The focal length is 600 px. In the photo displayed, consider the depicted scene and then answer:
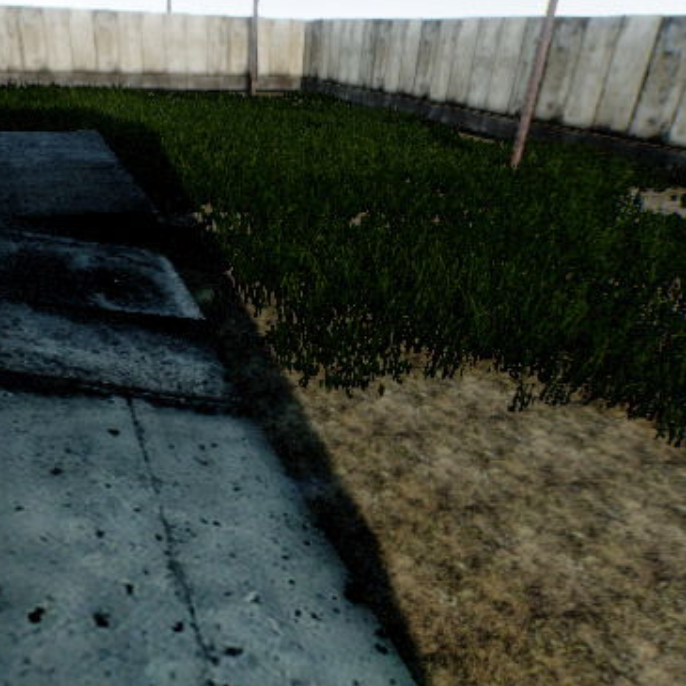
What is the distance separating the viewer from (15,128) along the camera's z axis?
17.0m

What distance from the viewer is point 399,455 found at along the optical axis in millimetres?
5154

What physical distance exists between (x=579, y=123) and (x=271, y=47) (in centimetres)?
2152

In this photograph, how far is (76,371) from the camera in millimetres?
4847

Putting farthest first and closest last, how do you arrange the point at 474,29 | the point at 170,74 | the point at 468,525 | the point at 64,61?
the point at 170,74, the point at 64,61, the point at 474,29, the point at 468,525

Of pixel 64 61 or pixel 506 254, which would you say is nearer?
pixel 506 254

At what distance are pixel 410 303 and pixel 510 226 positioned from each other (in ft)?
14.4

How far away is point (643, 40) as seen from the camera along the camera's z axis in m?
17.9

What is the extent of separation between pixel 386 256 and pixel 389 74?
2224 cm

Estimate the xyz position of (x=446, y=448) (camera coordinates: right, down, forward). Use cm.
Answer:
(86, 92, 534)

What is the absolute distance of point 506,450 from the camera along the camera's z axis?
5.43 meters

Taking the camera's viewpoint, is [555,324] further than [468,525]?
Yes

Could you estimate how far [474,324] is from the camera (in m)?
6.62

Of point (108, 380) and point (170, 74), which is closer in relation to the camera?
point (108, 380)

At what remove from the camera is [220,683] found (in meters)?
2.72

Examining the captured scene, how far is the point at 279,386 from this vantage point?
19.5 feet

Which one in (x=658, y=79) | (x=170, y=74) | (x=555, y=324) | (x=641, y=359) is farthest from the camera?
(x=170, y=74)

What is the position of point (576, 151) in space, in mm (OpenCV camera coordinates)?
(6305, -5272, 18352)

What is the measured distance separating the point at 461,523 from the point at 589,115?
1813 centimetres

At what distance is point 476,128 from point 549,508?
2132 centimetres

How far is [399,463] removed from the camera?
5.06 m

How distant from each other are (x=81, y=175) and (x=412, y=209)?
605cm

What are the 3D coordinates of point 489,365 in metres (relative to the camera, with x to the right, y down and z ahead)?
(1.54, 0.27, 6.86)
